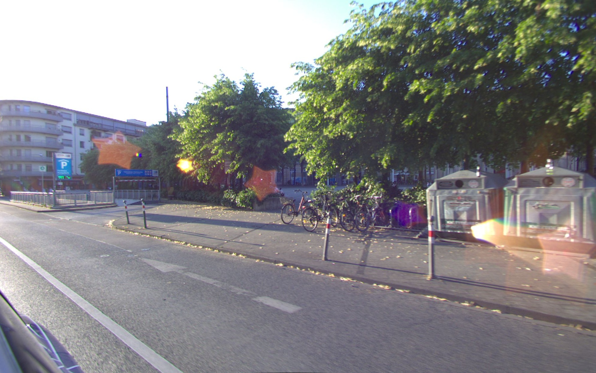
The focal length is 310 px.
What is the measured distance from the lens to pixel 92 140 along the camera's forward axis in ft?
240

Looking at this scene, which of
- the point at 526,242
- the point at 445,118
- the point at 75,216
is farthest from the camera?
the point at 75,216

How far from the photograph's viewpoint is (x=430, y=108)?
8.34m

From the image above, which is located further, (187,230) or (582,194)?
(187,230)

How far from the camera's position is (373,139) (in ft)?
34.0

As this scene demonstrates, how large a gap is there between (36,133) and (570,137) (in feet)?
264

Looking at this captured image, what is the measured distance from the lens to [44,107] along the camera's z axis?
2502 inches

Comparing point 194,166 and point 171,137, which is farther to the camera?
point 171,137

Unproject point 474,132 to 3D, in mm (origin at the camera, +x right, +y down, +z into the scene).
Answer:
(5712, -1621, 9773)

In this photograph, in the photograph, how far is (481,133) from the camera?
876cm

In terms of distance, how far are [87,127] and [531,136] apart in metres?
84.5

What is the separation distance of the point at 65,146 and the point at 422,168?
79.8 m

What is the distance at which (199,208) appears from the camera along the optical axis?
18576mm

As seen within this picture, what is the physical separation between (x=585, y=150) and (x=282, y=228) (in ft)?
27.1

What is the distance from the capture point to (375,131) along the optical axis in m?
9.49

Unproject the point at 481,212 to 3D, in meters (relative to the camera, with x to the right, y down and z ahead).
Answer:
(4.02, 0.56, 6.62)

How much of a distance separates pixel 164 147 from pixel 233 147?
14762 mm

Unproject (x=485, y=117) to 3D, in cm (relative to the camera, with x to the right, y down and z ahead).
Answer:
(524, -180, 847)

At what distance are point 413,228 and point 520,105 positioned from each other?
12.9 feet

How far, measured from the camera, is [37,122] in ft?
204

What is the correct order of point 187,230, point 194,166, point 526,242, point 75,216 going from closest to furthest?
point 526,242 → point 187,230 → point 75,216 → point 194,166

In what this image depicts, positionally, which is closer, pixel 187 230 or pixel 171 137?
pixel 187 230

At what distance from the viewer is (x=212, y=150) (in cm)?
1890
